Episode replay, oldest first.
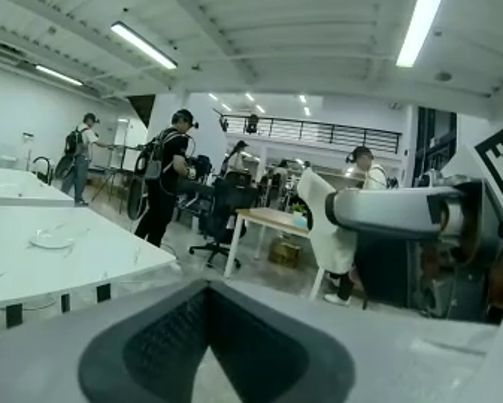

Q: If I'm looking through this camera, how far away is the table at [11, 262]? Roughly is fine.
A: 0.4 m
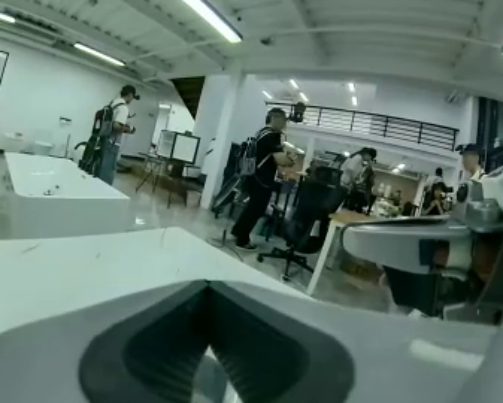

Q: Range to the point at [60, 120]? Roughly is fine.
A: 3.5 m
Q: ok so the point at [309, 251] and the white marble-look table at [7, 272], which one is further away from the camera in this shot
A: The point at [309, 251]
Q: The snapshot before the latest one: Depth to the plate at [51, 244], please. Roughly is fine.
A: 0.6 m
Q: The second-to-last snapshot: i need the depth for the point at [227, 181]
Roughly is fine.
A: 2.5 m
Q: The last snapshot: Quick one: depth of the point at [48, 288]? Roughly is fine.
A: 0.3 m
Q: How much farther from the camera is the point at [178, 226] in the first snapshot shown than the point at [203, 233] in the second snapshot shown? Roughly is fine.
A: 1.0 m
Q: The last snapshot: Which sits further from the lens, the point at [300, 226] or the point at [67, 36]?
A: The point at [67, 36]
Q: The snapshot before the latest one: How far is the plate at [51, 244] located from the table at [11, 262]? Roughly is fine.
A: 0.2 m
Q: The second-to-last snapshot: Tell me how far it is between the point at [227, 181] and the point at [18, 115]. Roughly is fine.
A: 5.1 m
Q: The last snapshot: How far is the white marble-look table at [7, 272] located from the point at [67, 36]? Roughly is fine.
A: 5.4 m
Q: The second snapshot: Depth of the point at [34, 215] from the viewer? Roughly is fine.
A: 0.9 m
